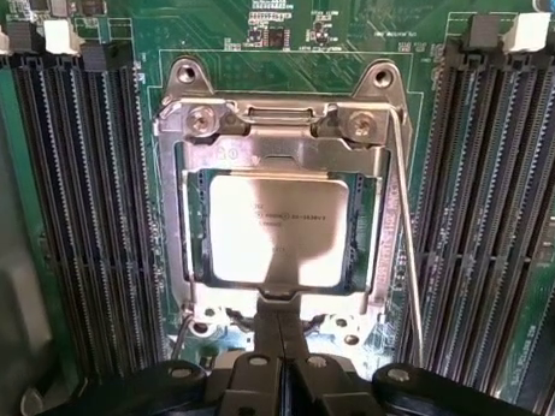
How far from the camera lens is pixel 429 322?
0.170 m

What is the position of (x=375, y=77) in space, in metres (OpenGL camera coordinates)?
(0.028, 0.037, -0.136)

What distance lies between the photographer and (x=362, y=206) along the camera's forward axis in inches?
5.89

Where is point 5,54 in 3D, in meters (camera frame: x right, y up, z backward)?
(-0.075, 0.042, -0.124)

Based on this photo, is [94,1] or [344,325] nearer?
[94,1]

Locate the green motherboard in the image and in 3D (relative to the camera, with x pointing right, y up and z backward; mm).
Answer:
(218, 15), at (-17, 54, -131)

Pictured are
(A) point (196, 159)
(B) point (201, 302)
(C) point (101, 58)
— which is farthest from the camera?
(B) point (201, 302)

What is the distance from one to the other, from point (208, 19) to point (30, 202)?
9.0 cm

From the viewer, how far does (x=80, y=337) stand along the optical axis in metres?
0.187

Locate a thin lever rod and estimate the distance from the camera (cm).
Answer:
(409, 254), 15.8 cm

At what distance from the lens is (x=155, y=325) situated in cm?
18.2

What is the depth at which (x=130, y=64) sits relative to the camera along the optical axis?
0.450ft

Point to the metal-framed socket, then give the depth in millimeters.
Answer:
[171,268], 169 millimeters

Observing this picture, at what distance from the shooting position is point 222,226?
15.3 cm

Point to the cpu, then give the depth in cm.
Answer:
(277, 229), 15.2 cm

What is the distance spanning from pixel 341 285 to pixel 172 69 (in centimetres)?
8.8

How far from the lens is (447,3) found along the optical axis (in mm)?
127

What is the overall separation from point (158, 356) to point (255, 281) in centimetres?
6.1

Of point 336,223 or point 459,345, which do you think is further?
point 459,345

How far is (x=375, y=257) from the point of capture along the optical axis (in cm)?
15.9
